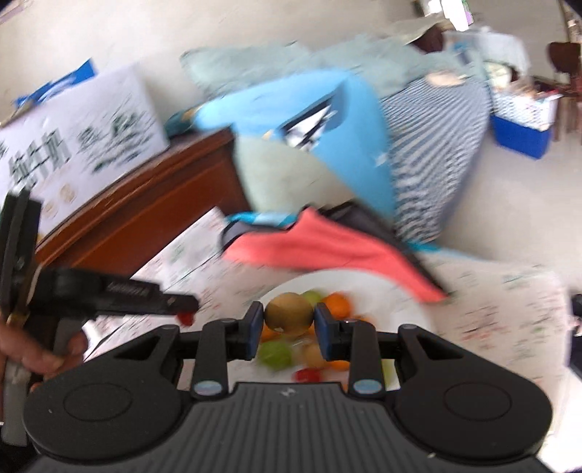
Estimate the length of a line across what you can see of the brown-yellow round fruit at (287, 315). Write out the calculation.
True span ≈ 2.1 cm
Edge pixels: (282, 334), (295, 293)
Span in pixels = √((295 − 282)² + (334 − 293)²) = 43 px
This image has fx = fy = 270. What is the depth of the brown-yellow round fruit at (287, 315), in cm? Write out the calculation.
Distance from the camera = focal length × true span ÷ span in pixels = 270 × 2.1 ÷ 43 = 13.2 cm
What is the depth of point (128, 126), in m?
0.399
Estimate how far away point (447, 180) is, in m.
0.613
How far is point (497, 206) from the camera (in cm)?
80.8
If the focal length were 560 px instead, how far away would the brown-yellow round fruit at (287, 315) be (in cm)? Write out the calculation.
Distance from the camera = focal length × true span ÷ span in pixels = 560 × 2.1 ÷ 43 = 27.3 cm
